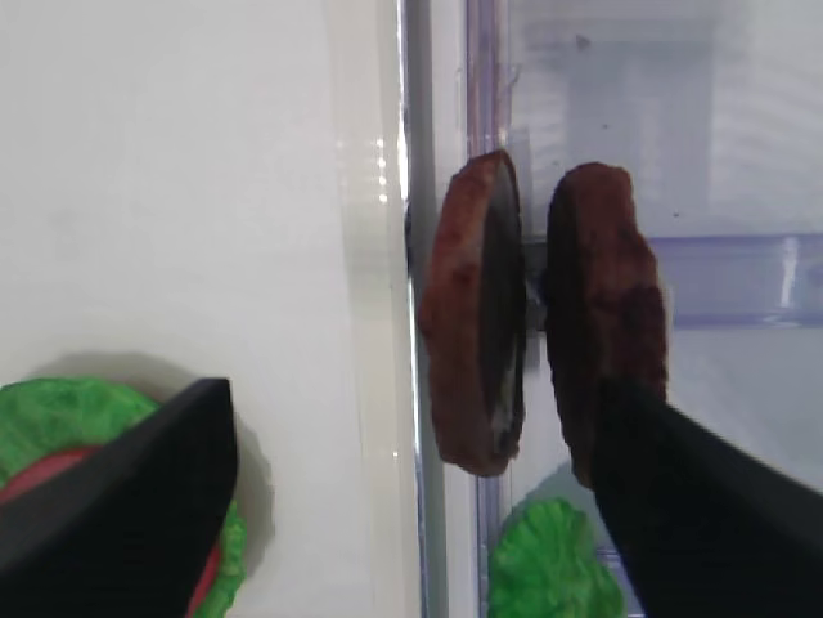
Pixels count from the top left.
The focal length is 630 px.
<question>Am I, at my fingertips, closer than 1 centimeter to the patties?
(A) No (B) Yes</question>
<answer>A</answer>
